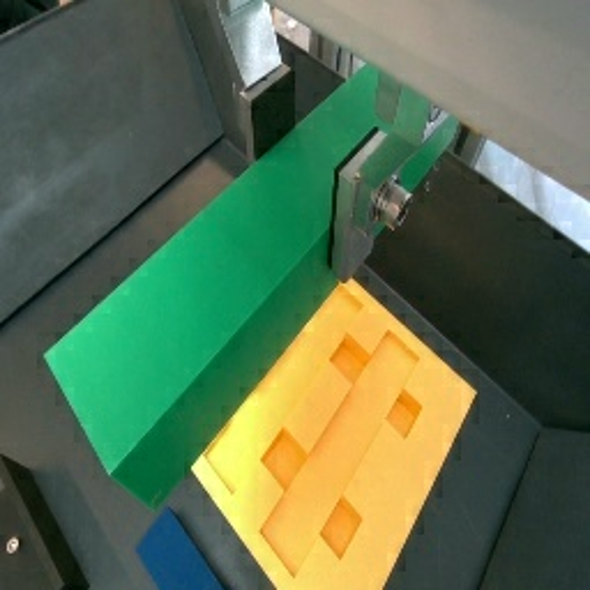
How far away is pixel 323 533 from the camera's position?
326mm

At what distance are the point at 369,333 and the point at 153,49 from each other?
43.6cm

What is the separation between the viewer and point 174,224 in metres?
0.516

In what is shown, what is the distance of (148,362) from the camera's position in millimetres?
98

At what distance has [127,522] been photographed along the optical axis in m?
0.358

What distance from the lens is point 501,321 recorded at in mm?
376

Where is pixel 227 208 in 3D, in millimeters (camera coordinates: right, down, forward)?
(-21, -22, 125)

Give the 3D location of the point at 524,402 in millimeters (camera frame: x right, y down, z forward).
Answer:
(269, 92, 407)

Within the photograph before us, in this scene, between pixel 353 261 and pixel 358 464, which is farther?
pixel 358 464

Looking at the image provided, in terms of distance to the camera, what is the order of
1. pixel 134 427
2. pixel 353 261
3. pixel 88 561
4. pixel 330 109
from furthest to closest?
pixel 88 561 > pixel 330 109 > pixel 353 261 > pixel 134 427

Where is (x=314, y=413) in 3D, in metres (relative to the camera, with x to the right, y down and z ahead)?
(0.026, 0.087, 0.352)

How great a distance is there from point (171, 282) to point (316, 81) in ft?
1.172

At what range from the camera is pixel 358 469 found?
33.1cm

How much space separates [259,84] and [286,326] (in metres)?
0.066

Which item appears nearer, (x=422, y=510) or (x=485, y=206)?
(x=485, y=206)

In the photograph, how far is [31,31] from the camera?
0.446 metres

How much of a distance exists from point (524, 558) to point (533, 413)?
0.130 metres

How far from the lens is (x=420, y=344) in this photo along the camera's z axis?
38.5cm

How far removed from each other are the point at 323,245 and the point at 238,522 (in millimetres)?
253

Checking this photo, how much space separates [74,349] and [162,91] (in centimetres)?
51.3

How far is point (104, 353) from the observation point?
3.88 inches

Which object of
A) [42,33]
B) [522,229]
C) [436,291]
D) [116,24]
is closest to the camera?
[522,229]

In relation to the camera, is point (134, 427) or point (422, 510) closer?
point (134, 427)
